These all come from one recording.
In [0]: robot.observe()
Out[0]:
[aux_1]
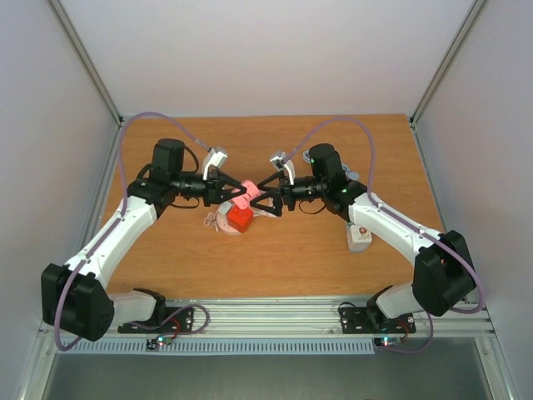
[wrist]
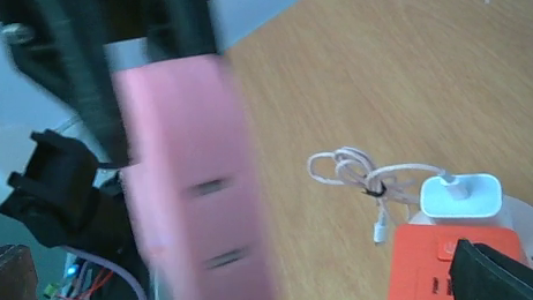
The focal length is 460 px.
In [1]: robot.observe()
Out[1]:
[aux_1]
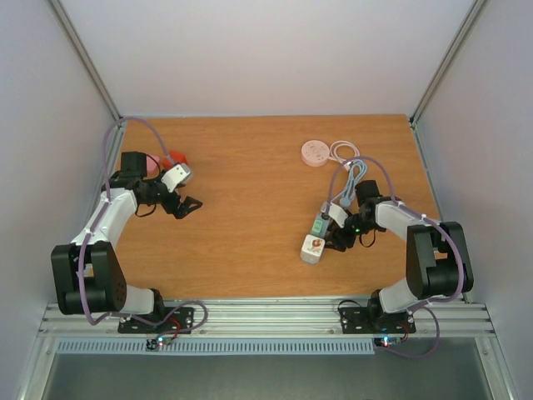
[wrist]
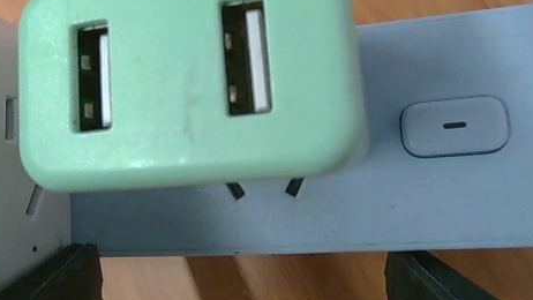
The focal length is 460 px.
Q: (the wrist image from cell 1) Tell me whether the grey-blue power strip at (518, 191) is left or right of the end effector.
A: Right, judging by the image.
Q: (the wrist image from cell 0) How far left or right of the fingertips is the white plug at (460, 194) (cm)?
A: About 12.3 centimeters to the right, I think.
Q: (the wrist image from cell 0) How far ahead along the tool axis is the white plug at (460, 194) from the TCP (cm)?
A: Estimated 13.7 centimeters.
